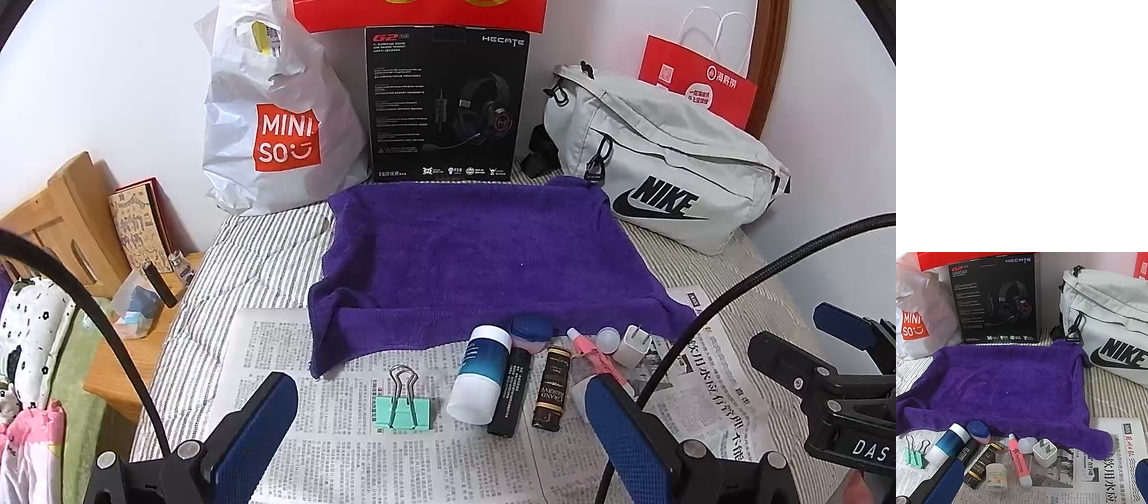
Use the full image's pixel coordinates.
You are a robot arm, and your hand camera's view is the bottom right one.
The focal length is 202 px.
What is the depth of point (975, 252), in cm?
32.4
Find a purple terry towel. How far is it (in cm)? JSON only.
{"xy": [1000, 388], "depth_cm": 38.0}
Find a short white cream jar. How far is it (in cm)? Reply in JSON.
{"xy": [997, 476], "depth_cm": 23.5}
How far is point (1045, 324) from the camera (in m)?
0.559
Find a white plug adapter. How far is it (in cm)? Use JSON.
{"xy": [1044, 451], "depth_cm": 26.2}
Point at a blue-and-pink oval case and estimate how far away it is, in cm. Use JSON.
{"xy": [979, 432], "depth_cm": 27.7}
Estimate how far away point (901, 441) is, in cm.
29.4
